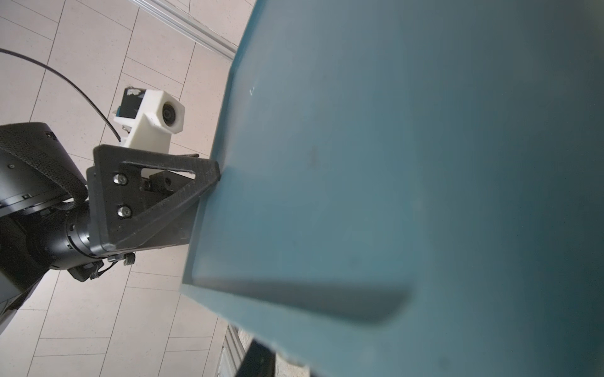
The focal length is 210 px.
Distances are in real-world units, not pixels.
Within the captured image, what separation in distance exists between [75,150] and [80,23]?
28.9cm

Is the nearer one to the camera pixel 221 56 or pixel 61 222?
pixel 61 222

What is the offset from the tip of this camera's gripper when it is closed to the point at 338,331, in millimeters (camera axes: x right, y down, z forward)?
(12, -16, -37)

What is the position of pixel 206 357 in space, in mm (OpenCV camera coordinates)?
(-266, 454, 637)

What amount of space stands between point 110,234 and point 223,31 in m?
0.646

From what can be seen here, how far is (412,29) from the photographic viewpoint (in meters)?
0.043

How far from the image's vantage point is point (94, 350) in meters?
0.538

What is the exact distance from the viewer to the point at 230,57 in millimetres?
642

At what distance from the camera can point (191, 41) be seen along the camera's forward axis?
611 mm

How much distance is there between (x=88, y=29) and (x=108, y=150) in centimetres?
64.2

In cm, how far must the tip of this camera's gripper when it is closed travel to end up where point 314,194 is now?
6.8

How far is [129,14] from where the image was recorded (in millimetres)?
548

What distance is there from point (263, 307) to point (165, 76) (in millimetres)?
717

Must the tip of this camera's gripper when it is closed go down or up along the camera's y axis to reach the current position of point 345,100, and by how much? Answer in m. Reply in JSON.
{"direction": "up", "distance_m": 0.072}

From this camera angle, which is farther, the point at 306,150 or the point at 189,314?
the point at 189,314

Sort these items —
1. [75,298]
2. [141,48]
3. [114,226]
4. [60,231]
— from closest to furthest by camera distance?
1. [114,226]
2. [60,231]
3. [75,298]
4. [141,48]

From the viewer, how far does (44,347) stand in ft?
1.647

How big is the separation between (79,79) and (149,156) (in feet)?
2.022

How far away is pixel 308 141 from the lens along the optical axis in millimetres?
59

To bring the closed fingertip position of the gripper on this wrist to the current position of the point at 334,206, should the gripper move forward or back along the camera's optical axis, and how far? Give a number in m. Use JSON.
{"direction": "back", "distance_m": 0.049}

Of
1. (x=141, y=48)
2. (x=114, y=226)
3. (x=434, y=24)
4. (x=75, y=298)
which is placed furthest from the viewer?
(x=141, y=48)

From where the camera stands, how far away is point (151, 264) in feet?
1.869

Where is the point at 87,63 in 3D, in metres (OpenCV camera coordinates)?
(-0.512, -0.307, 0.524)

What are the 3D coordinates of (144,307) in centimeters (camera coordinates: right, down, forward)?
(-40.3, 27.9, 56.8)

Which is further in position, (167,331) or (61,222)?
(167,331)

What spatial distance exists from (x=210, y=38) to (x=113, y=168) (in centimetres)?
62.4

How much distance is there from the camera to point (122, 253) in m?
0.150
